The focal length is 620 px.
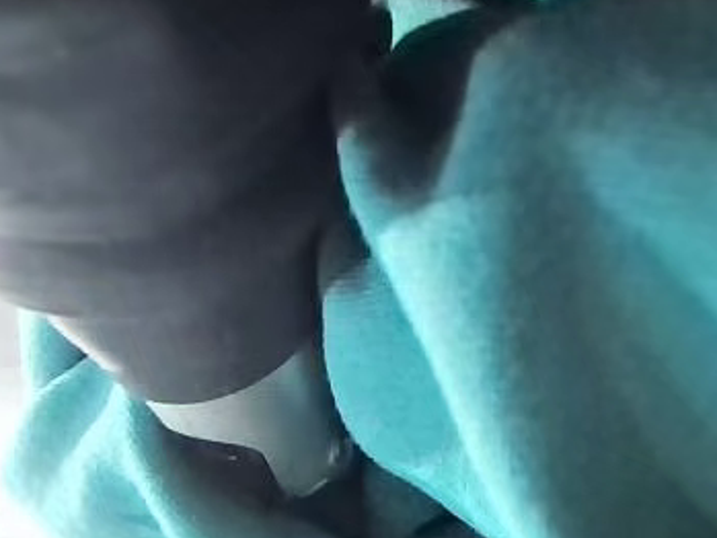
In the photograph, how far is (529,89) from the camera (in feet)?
0.21

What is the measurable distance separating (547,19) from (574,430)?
42mm

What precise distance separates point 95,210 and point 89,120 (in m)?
0.01

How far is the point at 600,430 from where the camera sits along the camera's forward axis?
0.06 meters

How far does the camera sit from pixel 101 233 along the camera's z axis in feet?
0.24

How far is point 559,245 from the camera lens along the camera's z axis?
62 millimetres

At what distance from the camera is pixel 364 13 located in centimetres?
6.9

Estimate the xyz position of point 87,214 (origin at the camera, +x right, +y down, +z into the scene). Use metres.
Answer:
(-0.030, -0.006, 0.071)

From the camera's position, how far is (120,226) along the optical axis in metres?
0.07

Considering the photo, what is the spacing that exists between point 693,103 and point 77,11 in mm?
55

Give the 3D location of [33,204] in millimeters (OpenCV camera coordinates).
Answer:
(-35, -7, 70)

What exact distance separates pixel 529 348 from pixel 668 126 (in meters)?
0.02

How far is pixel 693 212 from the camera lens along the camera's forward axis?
62 mm

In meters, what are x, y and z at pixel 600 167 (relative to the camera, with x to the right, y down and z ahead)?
(0.023, -0.010, 0.059)

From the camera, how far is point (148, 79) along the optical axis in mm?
62

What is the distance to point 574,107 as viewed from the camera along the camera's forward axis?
60 mm
